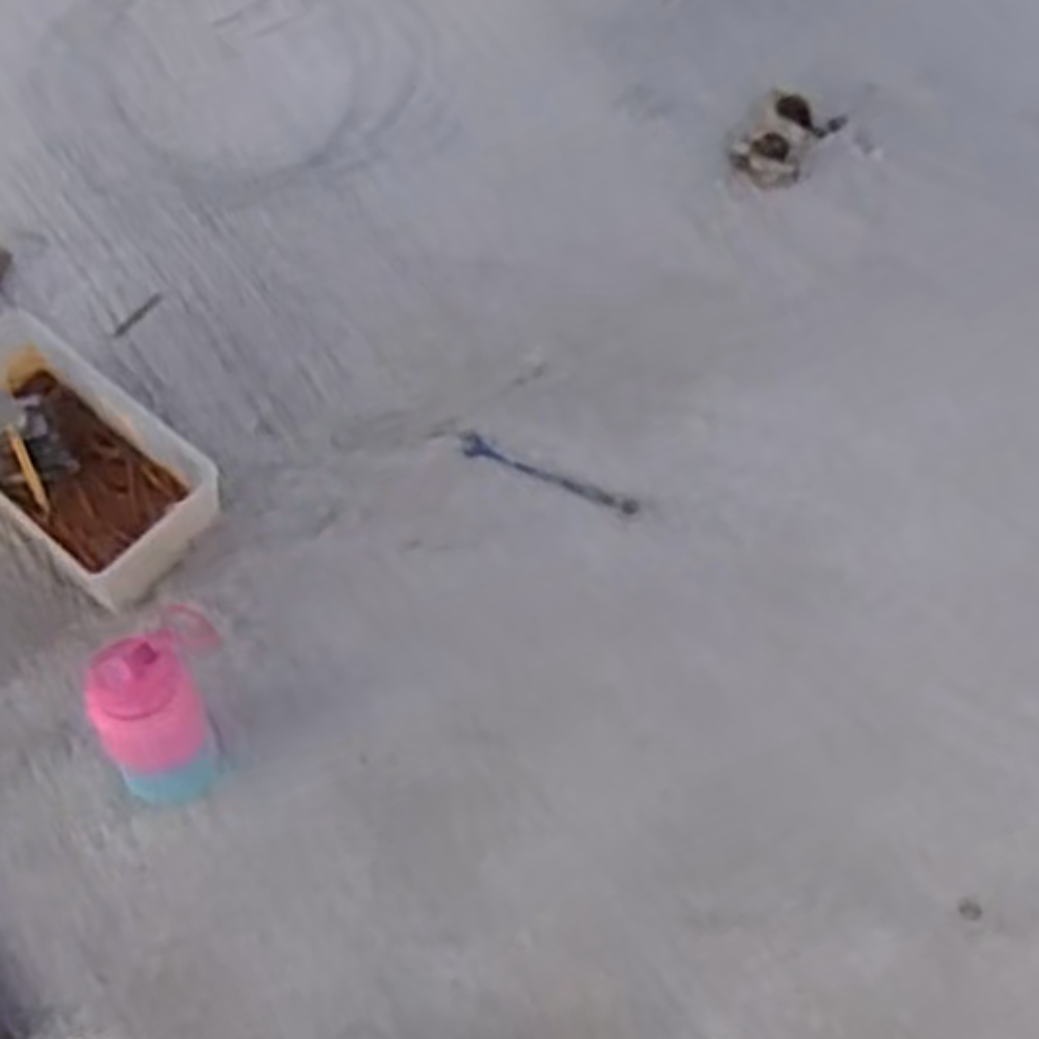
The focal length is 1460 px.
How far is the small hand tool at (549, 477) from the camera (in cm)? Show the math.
Edges: (458, 440), (641, 509)
Physical size parallel to the image plane ≈ 21.1 cm
Size in pixels = √((641 − 458)² + (509 − 440)²) = 196 px
Depth = focal length × physical size ÷ size in pixels = 1460 × 21.1 ÷ 196 = 157.2 cm
